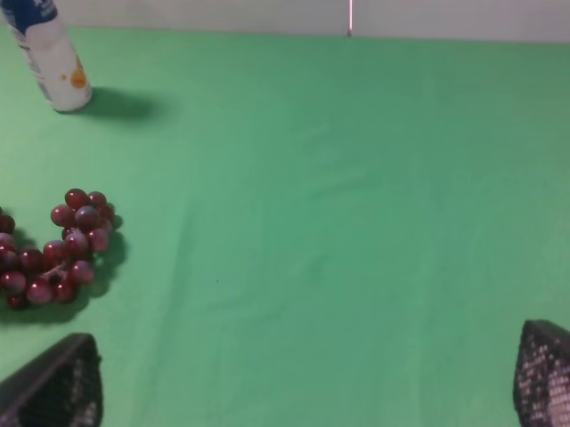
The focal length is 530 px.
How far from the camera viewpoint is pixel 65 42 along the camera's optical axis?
542 mm

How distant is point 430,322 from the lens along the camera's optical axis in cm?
38.7

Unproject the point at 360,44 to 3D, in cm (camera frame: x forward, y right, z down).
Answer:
(64.0, 9.1, -20.4)

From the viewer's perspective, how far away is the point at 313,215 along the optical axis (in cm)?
46.3

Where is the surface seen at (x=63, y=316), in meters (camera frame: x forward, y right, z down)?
(0.412, -0.167, 0.076)

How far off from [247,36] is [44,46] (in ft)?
0.790

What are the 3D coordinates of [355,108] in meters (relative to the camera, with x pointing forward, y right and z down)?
(0.559, 0.076, -0.111)

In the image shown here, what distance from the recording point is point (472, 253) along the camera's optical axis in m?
0.425

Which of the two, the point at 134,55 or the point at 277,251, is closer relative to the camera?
the point at 277,251

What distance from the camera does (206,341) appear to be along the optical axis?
0.389 meters

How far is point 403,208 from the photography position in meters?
0.462

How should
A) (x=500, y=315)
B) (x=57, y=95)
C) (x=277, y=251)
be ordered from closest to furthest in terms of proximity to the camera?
(x=500, y=315), (x=277, y=251), (x=57, y=95)

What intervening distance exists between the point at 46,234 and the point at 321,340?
0.850ft

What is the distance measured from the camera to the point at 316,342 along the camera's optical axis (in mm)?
381

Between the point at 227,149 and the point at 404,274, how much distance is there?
21.7 centimetres

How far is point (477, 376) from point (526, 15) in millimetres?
431

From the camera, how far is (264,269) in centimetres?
42.8

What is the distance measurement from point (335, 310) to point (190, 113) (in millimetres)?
285

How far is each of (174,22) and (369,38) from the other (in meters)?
0.244

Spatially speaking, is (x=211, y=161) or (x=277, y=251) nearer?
(x=277, y=251)

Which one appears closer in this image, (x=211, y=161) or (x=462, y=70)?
(x=211, y=161)

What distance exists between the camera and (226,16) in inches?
25.97

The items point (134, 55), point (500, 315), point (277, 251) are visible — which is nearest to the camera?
point (500, 315)
